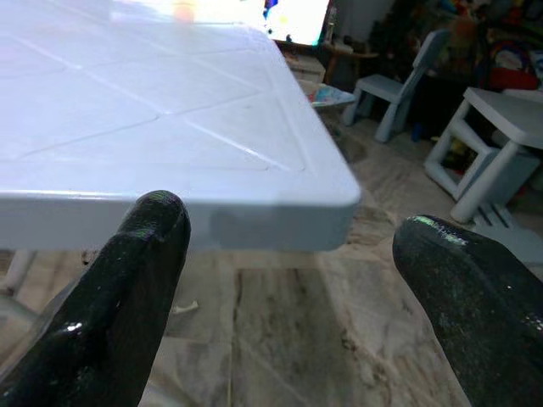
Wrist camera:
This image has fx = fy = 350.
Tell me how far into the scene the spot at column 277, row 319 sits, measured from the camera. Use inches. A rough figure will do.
I'd say 39 inches.

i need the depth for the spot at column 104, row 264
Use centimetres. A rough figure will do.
It's roughly 6 centimetres from the lens.

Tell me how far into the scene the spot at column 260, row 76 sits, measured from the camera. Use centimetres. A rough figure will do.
The depth is 39 centimetres.

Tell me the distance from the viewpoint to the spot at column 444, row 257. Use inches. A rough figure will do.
3 inches.

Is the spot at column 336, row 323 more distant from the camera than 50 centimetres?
Yes.

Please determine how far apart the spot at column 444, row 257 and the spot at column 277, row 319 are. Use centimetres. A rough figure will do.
Around 96 centimetres, point to point.

